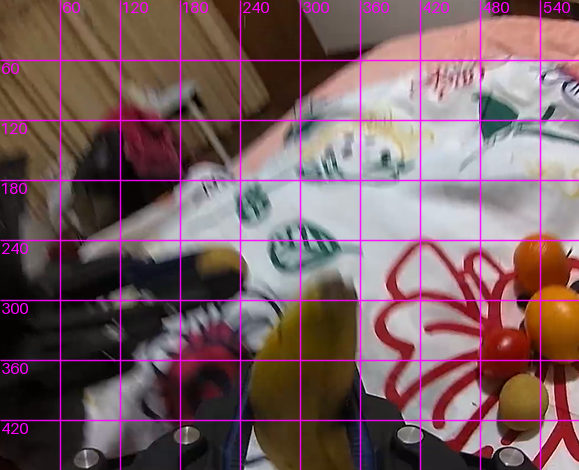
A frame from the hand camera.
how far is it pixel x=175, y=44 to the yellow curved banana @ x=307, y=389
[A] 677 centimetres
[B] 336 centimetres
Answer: B
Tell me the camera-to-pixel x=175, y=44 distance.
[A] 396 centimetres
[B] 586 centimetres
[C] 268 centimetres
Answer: C
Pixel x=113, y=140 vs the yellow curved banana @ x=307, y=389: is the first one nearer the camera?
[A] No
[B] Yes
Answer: A
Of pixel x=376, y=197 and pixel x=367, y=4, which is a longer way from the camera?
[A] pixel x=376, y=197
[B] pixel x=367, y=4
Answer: B
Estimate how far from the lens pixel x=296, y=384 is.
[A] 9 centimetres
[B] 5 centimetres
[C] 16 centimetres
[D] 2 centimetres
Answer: A
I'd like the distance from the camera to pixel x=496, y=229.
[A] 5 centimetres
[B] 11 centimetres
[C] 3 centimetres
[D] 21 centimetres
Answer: D
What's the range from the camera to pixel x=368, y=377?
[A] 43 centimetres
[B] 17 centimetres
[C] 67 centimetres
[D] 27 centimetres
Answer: B
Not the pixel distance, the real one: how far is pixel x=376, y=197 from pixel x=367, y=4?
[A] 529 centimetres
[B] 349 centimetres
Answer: B
